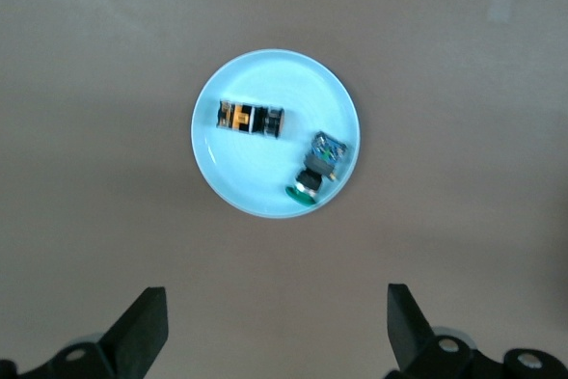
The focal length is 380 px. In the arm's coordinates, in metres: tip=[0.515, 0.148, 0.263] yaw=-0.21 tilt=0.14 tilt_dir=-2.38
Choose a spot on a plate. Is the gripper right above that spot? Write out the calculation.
Plate: at (267, 187)
Spot straight below the gripper: (310, 164)
Error right in the image ≈ -0.052 m
Error up in the image ≈ -0.034 m
Image right, in the arm's axes = (cos(yaw), sin(yaw)) = (cos(-0.21), sin(-0.21)) = (0.978, -0.208)
Image up, in the arm's axes = (-sin(yaw), cos(yaw)) = (0.208, 0.978)
Move = error right × image right + error up × image up = -0.052 × (0.978, -0.208) + (-0.034) × (0.208, 0.978) = (-0.058, -0.022) m
New position = tip + move = (0.515, 0.148) + (-0.058, -0.022) = (0.457, 0.126) m
Distance to move = √((-0.058)² + (-0.022)²) = 0.062 m
Lined up (within 0.02 m)? 0.062 ≥ 0.02, so no
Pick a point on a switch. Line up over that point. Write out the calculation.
Switch: at (249, 120)
Spot straight below the gripper: (310, 164)
Error right in the image ≈ -0.063 m
Error up in the image ≈ 0.050 m
Image right, in the arm's axes = (cos(yaw), sin(yaw)) = (cos(-0.21), sin(-0.21)) = (0.978, -0.208)
Image up, in the arm's axes = (-sin(yaw), cos(yaw)) = (0.208, 0.978)
Move = error right × image right + error up × image up = -0.063 × (0.978, -0.208) + 0.050 × (0.208, 0.978) = (-0.051, 0.062) m
New position = tip + move = (0.515, 0.148) + (-0.051, 0.062) = (0.464, 0.210) m
Distance to move = √((-0.051)² + 0.062²) = 0.080 m
Already lined up (within 0.02 m)? 0.080 ≥ 0.02, so no
